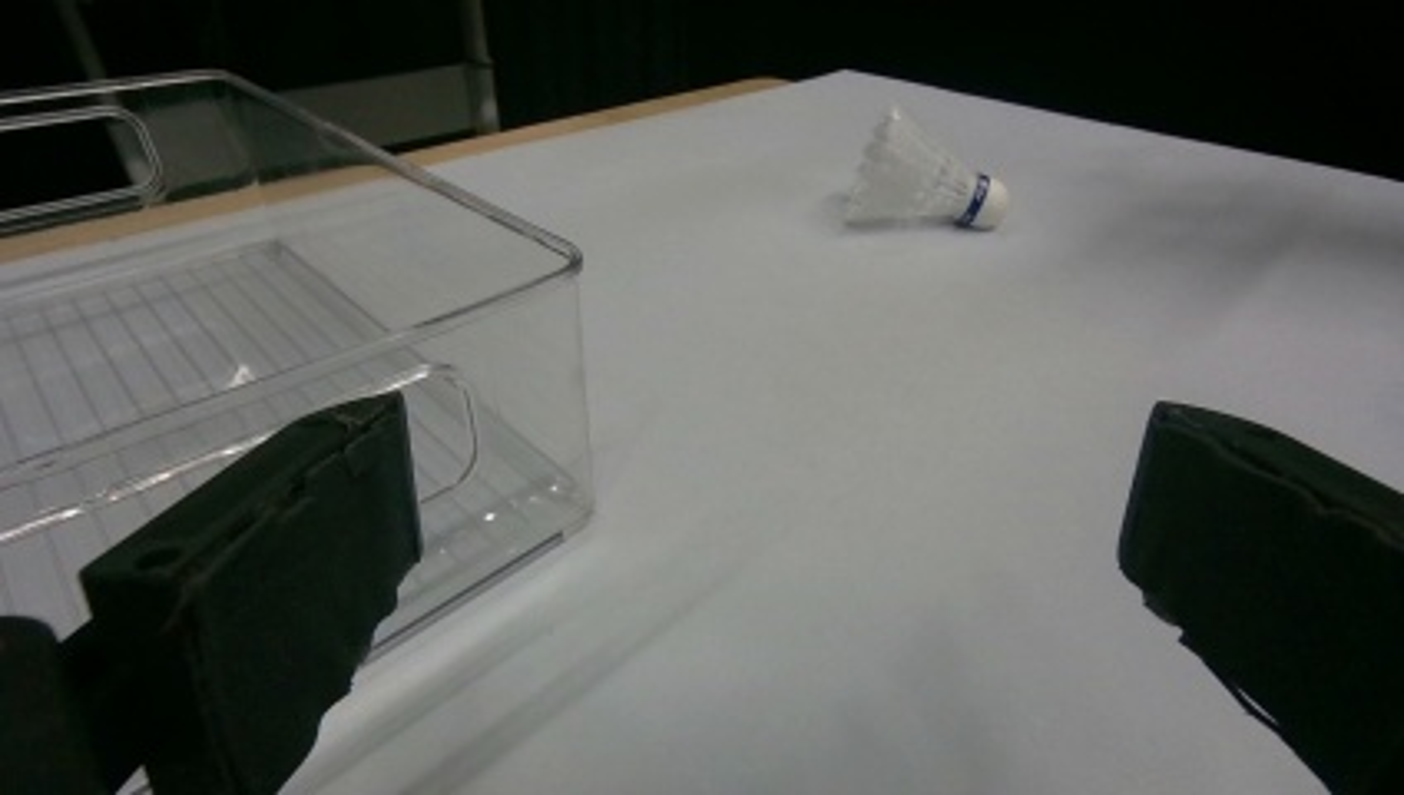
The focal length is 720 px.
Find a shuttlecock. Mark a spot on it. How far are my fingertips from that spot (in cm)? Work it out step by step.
Where the fingertips would meet: pixel (763, 445), depth ≈ 11.4 cm
Shuttlecock: pixel (918, 187), depth ≈ 36.2 cm
Ahead = object depth - fingertip depth = 36.2 - 11.4 = 24.8 cm
Right of the fingertips ≈ 10.0 cm
Down from the fingertips ≈ -11.4 cm
Distance = √(ahead² + right² + down²) = √(24.8² + 10.0² + (-11.4)²) = 29.1 cm
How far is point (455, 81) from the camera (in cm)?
172.6
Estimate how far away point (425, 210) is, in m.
0.207
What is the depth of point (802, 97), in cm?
59.2
